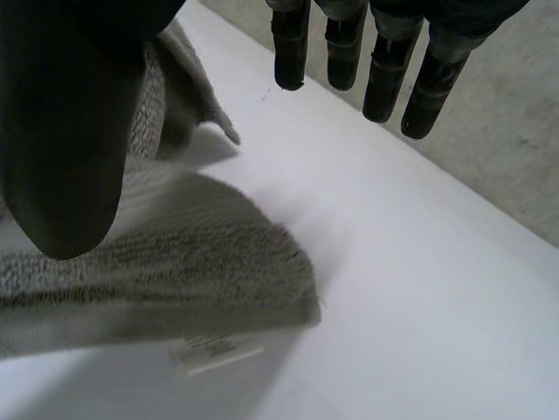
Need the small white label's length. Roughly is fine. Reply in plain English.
I make the small white label about 5 cm.
